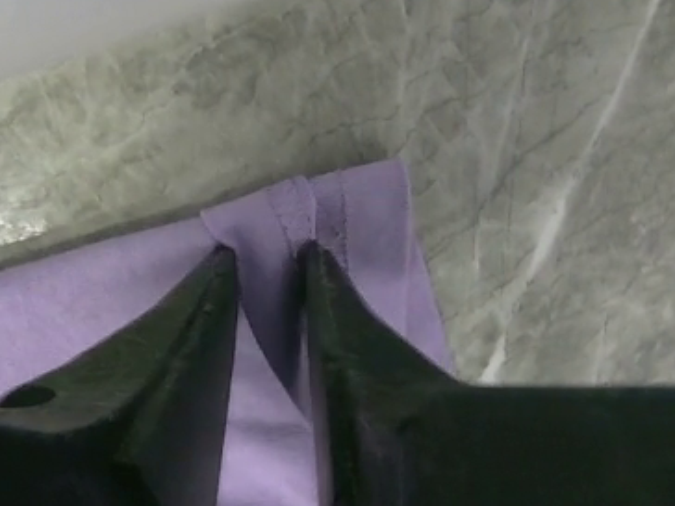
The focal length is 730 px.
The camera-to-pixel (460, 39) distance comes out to 0.15 m.
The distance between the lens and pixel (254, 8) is 0.13 m.
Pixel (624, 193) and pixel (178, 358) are 0.12 m apart.
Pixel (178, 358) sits 0.09 m from the camera.
